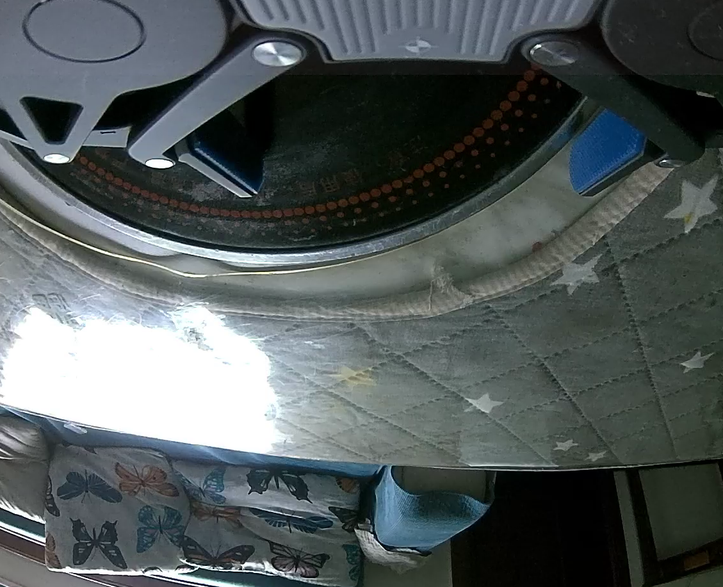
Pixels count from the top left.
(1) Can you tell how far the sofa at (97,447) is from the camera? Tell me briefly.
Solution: About 1.286 m.
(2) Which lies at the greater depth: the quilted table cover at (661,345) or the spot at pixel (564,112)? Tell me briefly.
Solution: Looks like the quilted table cover at (661,345).
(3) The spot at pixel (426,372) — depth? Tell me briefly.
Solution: Its depth is about 0.246 m.
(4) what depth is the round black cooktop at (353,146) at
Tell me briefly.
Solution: I'd say 0.149 m.
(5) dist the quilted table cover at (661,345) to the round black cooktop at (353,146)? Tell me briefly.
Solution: Best guess: 0.194 m.
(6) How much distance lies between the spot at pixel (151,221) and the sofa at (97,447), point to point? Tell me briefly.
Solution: Roughly 1.436 m.
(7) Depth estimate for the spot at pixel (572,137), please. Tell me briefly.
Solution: 0.138 m or so.
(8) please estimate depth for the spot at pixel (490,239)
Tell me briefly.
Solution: That's 0.177 m.
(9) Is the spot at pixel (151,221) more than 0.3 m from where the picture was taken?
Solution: No.
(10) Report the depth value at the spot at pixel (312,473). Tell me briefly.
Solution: 1.268 m or so.
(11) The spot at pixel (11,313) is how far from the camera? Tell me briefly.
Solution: It's 0.224 m away.
